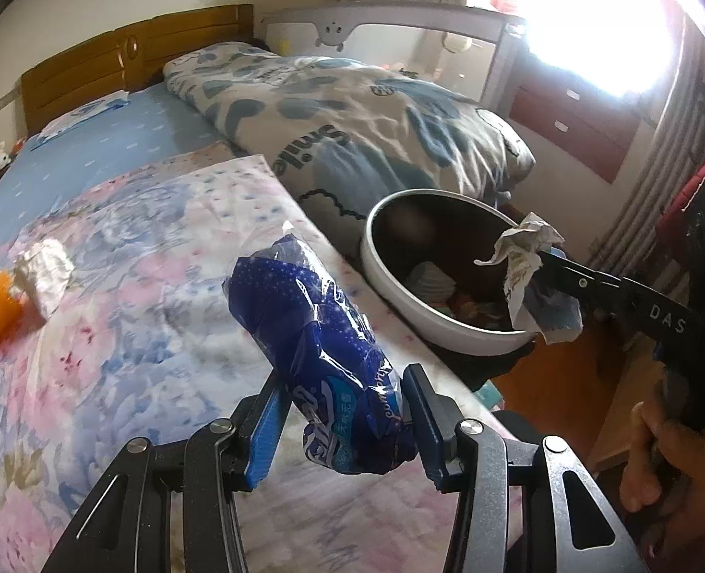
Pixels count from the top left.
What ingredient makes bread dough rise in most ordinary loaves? Yeast
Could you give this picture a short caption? Grippers tidying up litter in a bedroom
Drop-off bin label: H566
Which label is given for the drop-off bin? H566
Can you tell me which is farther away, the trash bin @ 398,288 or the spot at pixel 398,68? The spot at pixel 398,68.
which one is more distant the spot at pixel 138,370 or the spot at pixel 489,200 The spot at pixel 489,200, I'd say.
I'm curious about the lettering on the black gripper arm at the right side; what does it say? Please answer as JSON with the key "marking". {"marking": "DAS"}
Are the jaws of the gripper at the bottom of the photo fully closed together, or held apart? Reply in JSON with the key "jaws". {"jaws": "held apart"}
